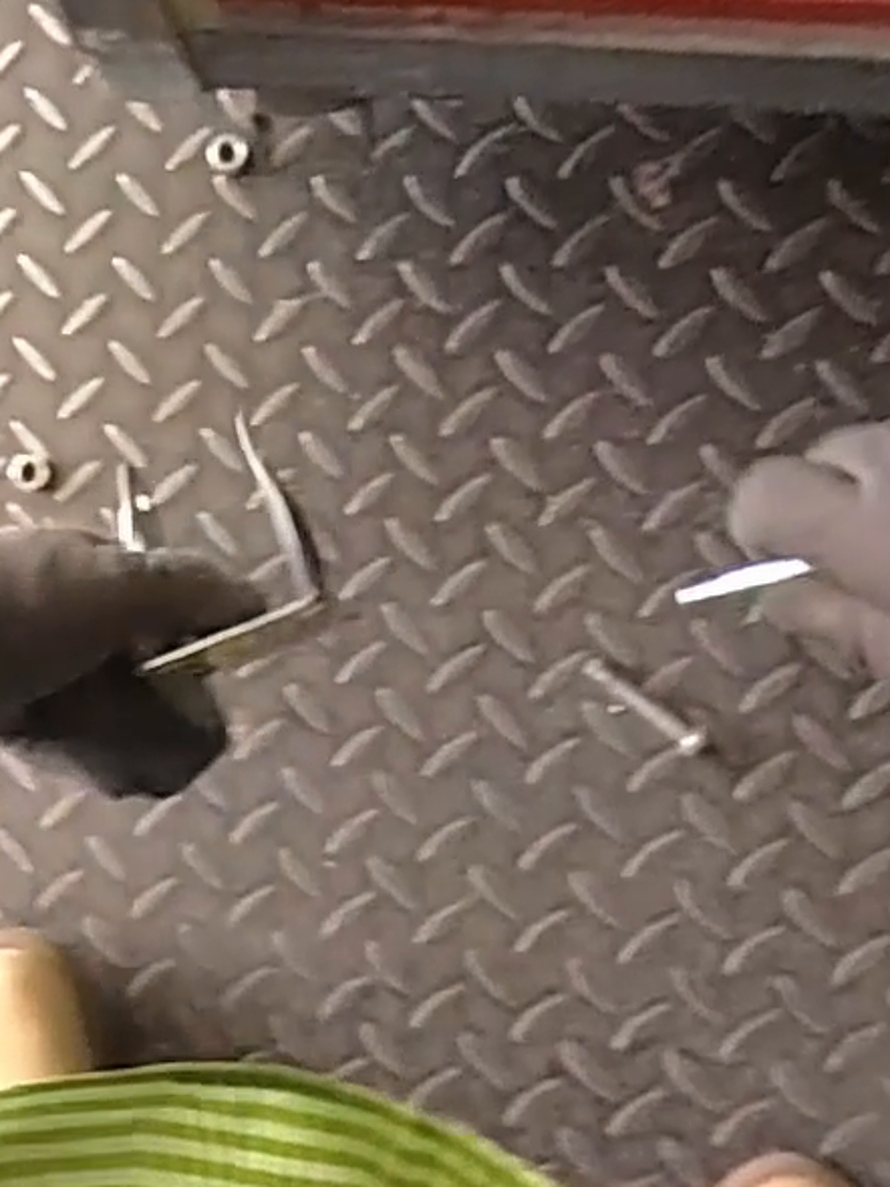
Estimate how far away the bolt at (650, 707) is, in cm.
54.1
